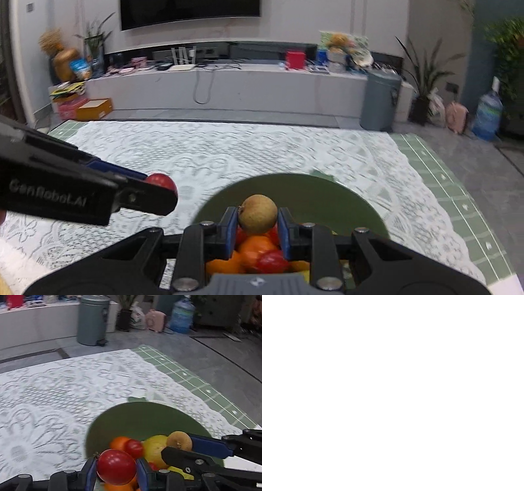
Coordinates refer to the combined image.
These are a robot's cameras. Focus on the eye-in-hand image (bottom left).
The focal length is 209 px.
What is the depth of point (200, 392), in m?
0.56
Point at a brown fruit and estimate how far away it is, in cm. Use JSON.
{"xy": [178, 440], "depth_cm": 19.0}
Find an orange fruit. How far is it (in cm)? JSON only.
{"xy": [119, 443], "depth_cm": 32.1}
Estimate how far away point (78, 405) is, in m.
0.43
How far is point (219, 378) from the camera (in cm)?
160.7
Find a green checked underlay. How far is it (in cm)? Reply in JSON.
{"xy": [196, 383], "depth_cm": 59.0}
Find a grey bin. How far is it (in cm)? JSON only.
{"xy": [94, 321], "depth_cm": 152.6}
